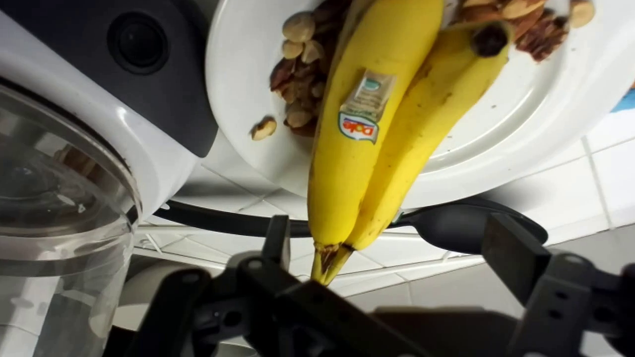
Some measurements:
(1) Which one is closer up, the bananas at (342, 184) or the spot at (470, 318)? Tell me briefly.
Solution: Closer: the spot at (470, 318)
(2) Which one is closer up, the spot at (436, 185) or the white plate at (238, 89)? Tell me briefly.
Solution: Closer: the white plate at (238, 89)
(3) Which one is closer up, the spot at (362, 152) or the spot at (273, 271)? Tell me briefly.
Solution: Closer: the spot at (273, 271)
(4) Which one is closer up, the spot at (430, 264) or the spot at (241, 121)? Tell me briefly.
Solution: Closer: the spot at (241, 121)
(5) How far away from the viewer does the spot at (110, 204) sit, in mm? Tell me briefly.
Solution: 156 millimeters.
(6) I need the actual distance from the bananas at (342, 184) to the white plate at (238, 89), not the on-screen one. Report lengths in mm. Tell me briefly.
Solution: ~70 millimeters
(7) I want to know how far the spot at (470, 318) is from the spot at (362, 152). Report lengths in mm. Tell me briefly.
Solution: Close to 98 millimeters.
